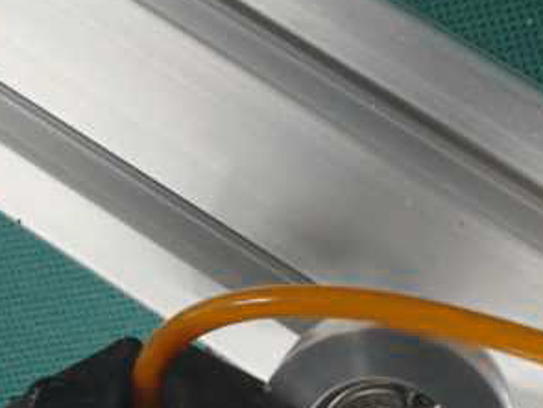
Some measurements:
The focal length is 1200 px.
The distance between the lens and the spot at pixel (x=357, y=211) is 20 centimeters.
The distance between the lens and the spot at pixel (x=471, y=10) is 21 centimeters.
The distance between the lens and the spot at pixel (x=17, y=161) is 21 centimeters.
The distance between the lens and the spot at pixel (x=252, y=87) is 20 centimeters.
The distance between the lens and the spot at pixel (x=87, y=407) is 12 centimeters.
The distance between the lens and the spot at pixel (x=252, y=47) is 21 centimeters.
